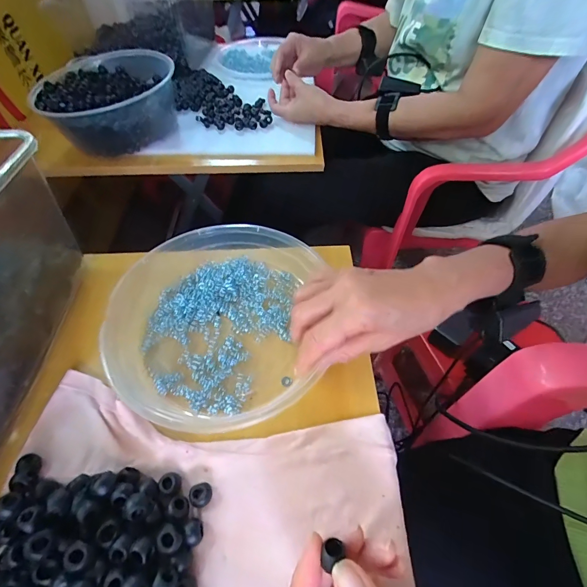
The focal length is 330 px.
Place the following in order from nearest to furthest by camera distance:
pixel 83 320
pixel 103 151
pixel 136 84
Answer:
pixel 83 320
pixel 103 151
pixel 136 84

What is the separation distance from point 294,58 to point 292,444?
69.5 cm

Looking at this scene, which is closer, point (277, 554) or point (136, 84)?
point (277, 554)

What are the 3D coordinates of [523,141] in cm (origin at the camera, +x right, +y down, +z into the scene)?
(37.9, -25.0, 55.2)

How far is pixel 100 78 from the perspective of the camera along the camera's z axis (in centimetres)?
61.6

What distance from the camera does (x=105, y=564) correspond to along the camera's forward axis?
203 mm

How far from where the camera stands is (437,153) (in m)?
0.60

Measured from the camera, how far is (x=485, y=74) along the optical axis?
0.46 metres

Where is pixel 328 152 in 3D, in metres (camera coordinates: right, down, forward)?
(0.063, -0.255, 0.603)

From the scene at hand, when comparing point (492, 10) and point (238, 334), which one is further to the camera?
point (492, 10)

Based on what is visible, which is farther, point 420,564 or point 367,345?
point 420,564

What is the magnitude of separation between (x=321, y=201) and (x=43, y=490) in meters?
0.56

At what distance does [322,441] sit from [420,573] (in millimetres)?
227

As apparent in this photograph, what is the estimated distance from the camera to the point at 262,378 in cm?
29.6

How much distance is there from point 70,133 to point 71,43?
70.1 cm

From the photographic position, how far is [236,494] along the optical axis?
0.24 meters

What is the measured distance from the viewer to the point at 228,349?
30.4cm

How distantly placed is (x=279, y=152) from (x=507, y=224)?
0.47 meters

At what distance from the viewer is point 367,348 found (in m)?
0.27

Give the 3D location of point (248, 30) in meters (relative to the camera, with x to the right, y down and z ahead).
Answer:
(-0.274, -1.585, 2.016)

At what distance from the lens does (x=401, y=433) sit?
77.7cm

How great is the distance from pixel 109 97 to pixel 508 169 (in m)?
0.68

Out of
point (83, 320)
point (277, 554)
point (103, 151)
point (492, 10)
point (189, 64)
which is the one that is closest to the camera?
point (277, 554)
